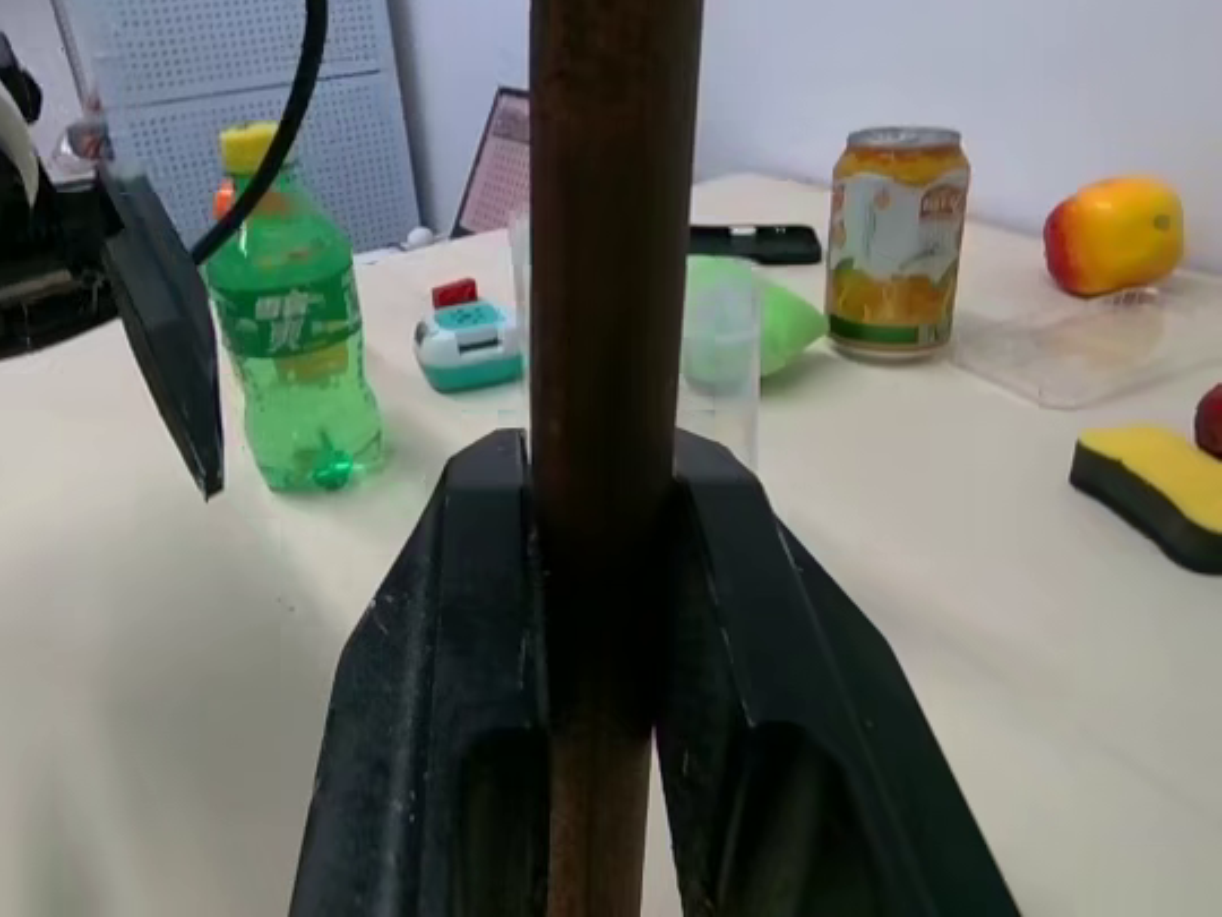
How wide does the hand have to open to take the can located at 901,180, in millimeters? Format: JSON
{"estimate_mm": 63}
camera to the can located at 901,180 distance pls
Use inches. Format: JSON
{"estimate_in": 17.0}
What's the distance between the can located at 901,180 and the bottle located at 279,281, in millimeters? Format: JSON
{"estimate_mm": 300}
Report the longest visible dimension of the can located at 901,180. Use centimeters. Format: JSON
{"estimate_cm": 11.6}
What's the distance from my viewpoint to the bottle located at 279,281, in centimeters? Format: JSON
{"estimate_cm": 36.5}
